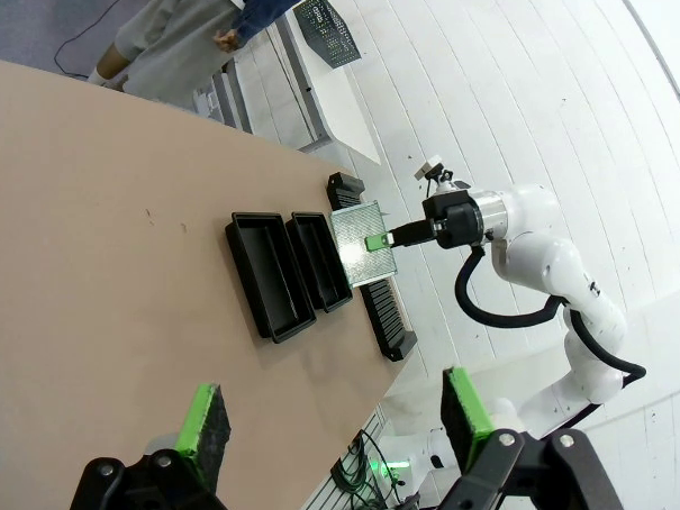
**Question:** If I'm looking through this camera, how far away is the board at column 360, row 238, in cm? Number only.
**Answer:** 60.4

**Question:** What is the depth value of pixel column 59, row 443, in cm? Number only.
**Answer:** 24.5

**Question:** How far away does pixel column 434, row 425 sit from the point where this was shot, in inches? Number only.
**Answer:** 83.9

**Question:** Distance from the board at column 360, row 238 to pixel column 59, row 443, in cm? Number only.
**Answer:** 47.4

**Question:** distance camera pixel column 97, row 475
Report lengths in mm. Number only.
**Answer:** 80

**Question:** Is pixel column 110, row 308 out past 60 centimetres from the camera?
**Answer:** no

